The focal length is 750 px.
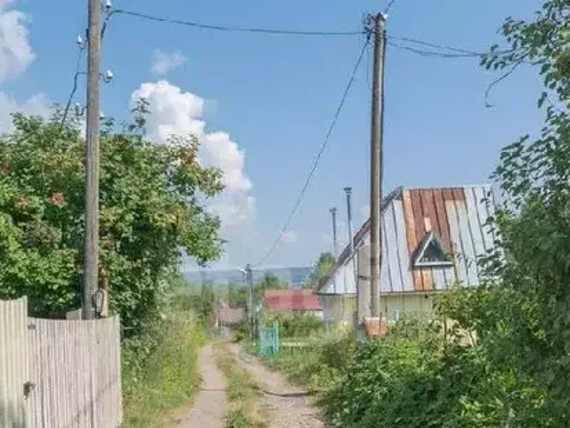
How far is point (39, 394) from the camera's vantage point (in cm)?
654

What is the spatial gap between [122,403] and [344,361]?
16.6 ft

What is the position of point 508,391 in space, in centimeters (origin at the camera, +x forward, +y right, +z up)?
(522, 158, -126)

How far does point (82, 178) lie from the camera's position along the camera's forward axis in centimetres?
1233

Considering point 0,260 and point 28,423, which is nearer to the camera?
point 28,423

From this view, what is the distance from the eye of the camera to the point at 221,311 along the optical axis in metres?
65.5

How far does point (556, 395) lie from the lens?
3684mm

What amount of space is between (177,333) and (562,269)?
47.1 feet

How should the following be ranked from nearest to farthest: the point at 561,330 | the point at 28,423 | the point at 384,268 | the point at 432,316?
the point at 561,330, the point at 28,423, the point at 432,316, the point at 384,268

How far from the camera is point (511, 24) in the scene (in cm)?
422

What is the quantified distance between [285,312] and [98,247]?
119ft

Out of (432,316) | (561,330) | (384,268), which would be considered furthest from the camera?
(384,268)

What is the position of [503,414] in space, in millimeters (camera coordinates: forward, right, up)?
(4528, 1339, -1240)

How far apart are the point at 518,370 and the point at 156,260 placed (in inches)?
388

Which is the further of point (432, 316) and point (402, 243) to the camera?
point (402, 243)

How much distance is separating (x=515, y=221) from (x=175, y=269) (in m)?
11.0

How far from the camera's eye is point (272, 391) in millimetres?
15955

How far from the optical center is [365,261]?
24437 mm

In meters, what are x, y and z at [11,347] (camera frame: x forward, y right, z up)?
(6.01, -2.24, -1.10)

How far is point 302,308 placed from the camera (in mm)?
48830

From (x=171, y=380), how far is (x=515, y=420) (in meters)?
11.7

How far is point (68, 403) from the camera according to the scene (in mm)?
7622

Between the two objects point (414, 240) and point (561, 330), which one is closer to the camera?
point (561, 330)
